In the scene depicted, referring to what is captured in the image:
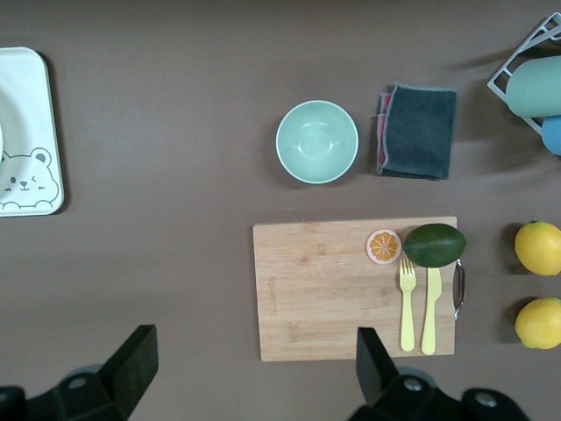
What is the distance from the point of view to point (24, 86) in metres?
0.554

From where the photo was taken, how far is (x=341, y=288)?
22.31 inches

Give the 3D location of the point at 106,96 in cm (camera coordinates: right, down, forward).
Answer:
(-29.1, -19.0, 55.6)

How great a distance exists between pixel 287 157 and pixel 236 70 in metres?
0.165

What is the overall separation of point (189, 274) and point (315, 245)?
0.727 feet

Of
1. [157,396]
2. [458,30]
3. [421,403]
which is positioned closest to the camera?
[421,403]

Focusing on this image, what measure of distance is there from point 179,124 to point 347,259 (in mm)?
355

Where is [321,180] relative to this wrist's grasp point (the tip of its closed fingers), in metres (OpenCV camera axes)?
(0.069, -0.108, 0.349)

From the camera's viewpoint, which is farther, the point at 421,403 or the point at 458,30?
the point at 458,30

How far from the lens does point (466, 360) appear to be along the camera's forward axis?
58.5cm

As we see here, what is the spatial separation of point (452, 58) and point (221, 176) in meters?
0.415

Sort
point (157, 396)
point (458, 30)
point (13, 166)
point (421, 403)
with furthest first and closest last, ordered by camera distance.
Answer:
point (157, 396), point (13, 166), point (458, 30), point (421, 403)

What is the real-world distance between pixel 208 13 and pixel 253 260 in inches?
15.98

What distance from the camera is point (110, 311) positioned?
0.597m

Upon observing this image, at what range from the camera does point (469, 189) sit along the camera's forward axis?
1.813ft

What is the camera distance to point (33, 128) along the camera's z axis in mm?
561

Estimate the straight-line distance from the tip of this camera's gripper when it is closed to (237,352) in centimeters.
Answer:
47.8

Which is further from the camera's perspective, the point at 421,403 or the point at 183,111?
the point at 183,111

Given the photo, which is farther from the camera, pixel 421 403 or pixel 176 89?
pixel 176 89

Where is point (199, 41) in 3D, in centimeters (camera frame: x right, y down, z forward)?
(-13.4, -27.4, 54.1)

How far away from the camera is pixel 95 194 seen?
575 mm

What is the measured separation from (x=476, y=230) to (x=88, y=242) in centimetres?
65.9

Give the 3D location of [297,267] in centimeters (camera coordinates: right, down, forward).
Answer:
(2.5, 9.3, 56.4)

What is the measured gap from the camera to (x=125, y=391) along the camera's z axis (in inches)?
4.69

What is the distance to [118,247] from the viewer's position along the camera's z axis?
0.584 meters

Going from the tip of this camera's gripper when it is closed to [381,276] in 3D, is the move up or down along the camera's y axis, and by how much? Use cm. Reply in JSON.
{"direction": "down", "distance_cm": 4.7}

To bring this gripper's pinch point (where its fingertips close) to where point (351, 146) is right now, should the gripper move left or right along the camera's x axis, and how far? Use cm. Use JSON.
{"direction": "right", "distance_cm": 11.4}
